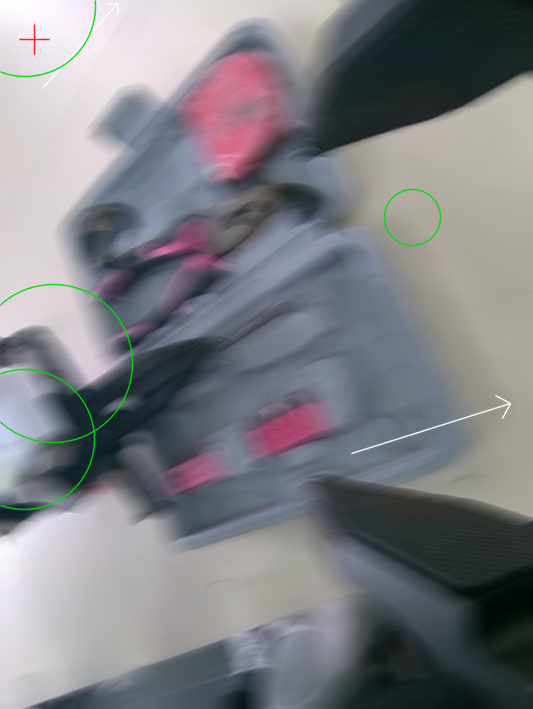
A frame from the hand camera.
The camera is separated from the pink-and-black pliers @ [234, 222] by 27.2 cm.
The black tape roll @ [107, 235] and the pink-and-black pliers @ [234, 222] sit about 12.5 cm from each other.
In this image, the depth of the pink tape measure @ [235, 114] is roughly 25.9 cm.
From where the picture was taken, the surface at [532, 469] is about 20.6 cm away.
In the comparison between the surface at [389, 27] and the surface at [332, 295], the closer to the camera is the surface at [389, 27].
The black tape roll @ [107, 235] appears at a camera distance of 34.9 cm.
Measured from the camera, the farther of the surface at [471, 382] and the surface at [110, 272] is the surface at [110, 272].
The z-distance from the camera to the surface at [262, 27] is 24.9 cm.
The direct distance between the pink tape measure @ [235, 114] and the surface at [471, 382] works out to 18.5 cm.
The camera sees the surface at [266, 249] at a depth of 25.9 cm.
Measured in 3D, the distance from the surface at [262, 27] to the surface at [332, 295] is 14.4 cm.
